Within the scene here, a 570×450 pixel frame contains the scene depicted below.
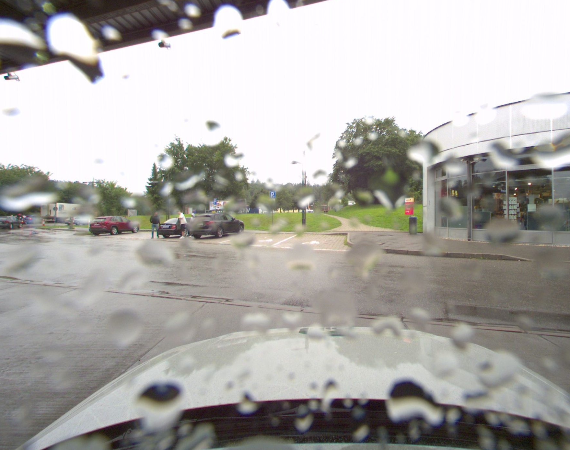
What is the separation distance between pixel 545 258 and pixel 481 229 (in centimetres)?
434

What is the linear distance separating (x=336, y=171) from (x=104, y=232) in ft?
91.5

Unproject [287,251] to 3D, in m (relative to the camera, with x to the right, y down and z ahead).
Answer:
(0.15, 1.01, 12.29)

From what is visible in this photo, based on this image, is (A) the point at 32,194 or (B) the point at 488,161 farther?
(A) the point at 32,194

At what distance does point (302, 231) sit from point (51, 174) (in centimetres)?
8033

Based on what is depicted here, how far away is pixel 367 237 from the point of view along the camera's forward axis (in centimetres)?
1554

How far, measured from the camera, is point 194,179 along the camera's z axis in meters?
52.8

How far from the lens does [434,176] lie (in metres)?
15.9

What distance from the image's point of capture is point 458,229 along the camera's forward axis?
13.8 m

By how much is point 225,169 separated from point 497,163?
45.3 meters

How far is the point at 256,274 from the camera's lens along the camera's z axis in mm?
7856

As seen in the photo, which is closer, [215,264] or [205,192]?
[215,264]

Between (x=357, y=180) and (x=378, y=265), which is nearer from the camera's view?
(x=378, y=265)

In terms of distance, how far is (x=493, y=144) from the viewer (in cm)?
1165

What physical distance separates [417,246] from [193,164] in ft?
155

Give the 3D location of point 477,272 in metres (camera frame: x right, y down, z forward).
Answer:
(4.64, 1.13, 7.18)

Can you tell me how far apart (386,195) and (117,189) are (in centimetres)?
6142

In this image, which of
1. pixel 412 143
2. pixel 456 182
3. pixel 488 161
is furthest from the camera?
pixel 412 143

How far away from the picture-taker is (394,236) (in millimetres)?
15743

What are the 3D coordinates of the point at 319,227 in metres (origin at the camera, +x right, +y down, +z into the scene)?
(2.75, 0.19, 24.04)

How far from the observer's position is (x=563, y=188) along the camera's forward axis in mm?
15824

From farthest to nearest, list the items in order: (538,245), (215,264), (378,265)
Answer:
1. (538,245)
2. (215,264)
3. (378,265)

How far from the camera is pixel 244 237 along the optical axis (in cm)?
2042
